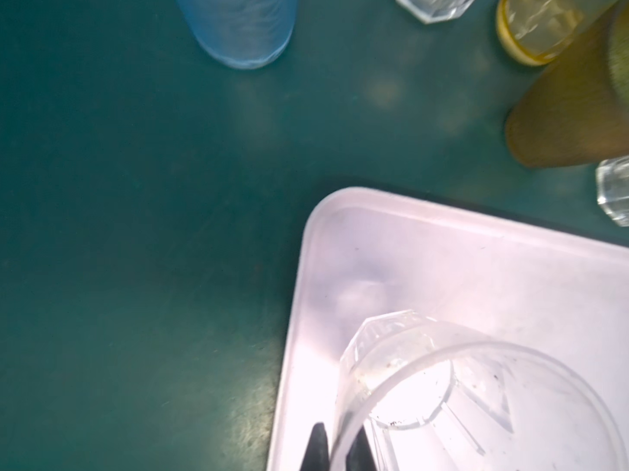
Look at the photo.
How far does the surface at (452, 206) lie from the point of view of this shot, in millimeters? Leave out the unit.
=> 202
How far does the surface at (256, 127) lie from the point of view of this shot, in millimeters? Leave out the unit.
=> 195
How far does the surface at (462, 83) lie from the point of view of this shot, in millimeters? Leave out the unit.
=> 211
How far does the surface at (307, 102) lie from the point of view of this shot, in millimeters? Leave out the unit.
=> 200
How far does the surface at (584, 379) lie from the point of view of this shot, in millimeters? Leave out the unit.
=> 198
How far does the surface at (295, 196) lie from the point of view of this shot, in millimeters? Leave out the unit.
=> 193
